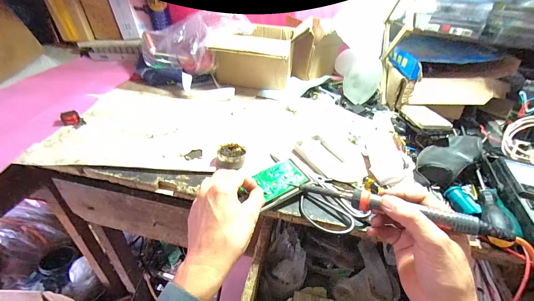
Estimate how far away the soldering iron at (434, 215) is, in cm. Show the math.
Edge pixels: (288, 184), (503, 214)
Real span across the view ≈ 25.4 cm
Apparent span = √((503 − 288)² + (214 − 184)²) = 217 px
Focal length ≈ 240 px
Depth = focal length × real span ÷ apparent span = 240 × 25.4 ÷ 217 = 28.1 cm
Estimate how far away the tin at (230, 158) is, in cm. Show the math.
Edge pixels: (216, 156), (245, 156)
Real span across the view ≈ 5.4 cm
Apparent span = 245 − 216 = 29 px
Depth = focal length × real span ÷ apparent span = 240 × 5.4 ÷ 29 = 44.7 cm
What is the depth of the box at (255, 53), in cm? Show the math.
Edge pixels: (207, 48), (291, 48)
Real span across the view ≈ 23.7 cm
Apparent span = 291 − 207 = 84 px
Depth = focal length × real span ÷ apparent span = 240 × 23.7 ÷ 84 = 67.7 cm
